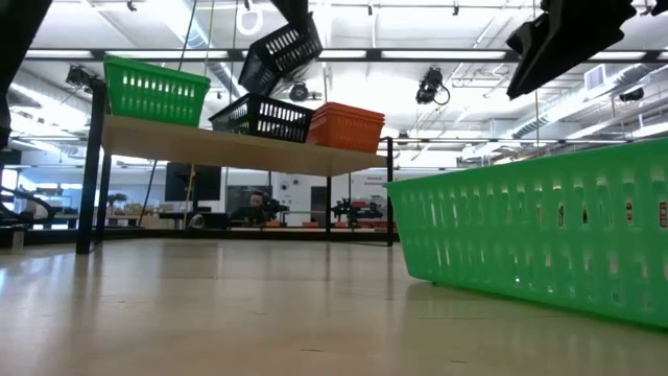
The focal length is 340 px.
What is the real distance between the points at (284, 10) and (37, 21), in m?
0.294
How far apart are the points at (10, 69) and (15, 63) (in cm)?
0.9
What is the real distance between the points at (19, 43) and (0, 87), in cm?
5.5
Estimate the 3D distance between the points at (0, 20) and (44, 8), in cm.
5.0
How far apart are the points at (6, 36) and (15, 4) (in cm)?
3.5
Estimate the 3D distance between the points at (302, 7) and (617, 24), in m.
0.349
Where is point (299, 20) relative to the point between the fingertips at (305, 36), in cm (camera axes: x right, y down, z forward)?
-0.7, -1.1, -2.4
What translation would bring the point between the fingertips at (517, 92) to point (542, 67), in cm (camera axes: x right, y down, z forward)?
1.0, -1.6, -2.3
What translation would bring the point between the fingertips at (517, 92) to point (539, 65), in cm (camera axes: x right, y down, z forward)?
0.7, -1.8, -2.3
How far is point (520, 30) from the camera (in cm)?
37.6
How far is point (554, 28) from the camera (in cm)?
29.9
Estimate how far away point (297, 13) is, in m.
0.462
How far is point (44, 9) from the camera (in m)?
0.404
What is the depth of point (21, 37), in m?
0.392
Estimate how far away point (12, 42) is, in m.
0.385
